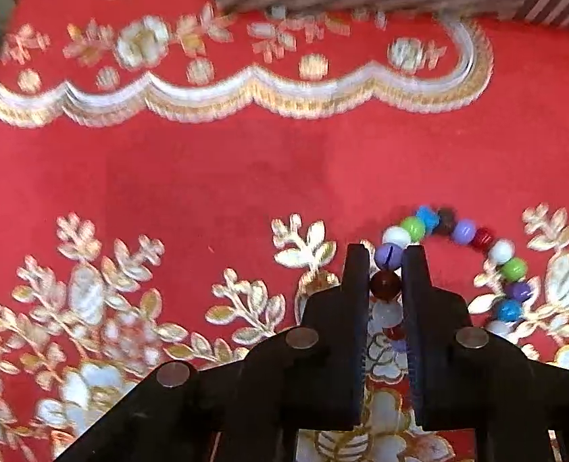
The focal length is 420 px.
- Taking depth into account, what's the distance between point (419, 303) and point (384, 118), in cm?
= 9.8
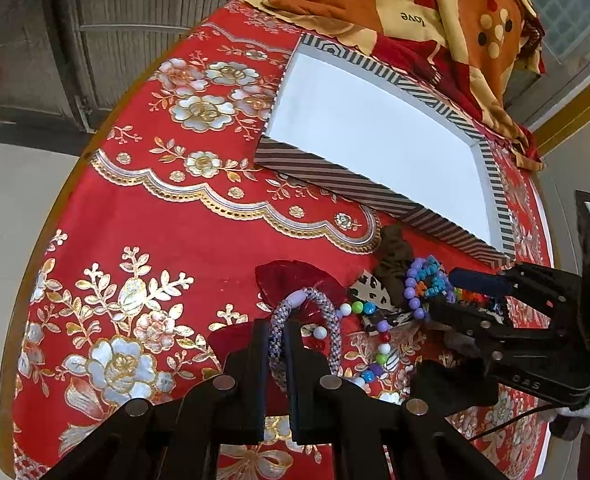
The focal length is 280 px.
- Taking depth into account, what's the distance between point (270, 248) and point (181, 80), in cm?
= 20.6
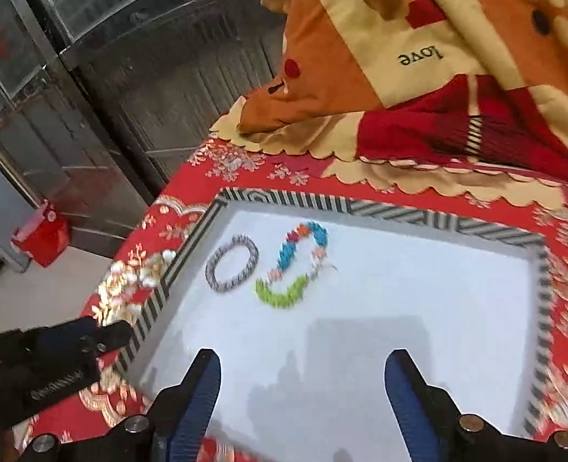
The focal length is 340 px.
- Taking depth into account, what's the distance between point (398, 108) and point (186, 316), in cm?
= 35.5
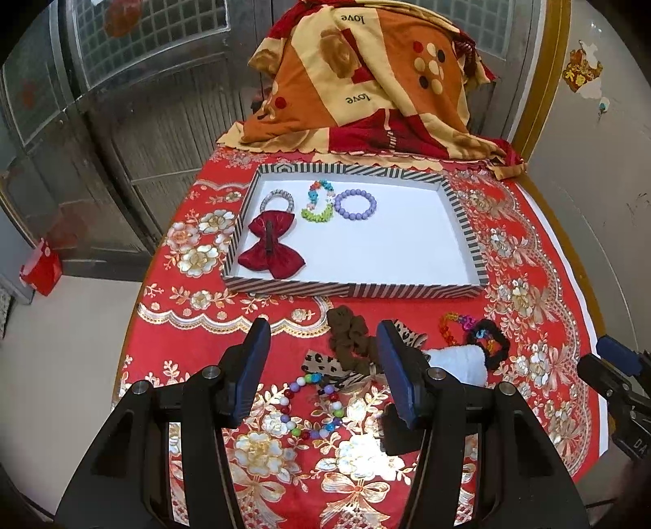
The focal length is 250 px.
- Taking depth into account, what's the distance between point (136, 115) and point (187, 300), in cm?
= 85.2
